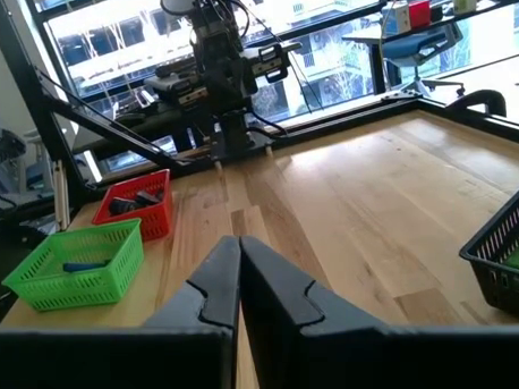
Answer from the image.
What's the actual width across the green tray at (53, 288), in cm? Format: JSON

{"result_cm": 17.1}

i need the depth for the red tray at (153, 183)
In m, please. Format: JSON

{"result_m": 0.663}

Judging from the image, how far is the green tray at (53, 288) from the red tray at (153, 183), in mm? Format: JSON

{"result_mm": 279}

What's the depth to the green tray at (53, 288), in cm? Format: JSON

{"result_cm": 42.7}

